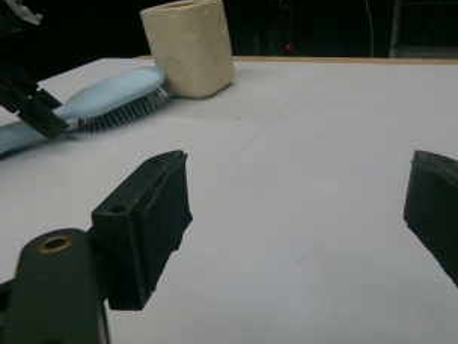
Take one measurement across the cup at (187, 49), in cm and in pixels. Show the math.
Physical size ≈ 9.5 cm
Opposite edges: (154, 57), (229, 41)
Apparent size = √((229 - 154)² + (57 - 41)²) = 77 px
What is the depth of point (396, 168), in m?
0.244
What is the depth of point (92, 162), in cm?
30.7
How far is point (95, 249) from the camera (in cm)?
6.8
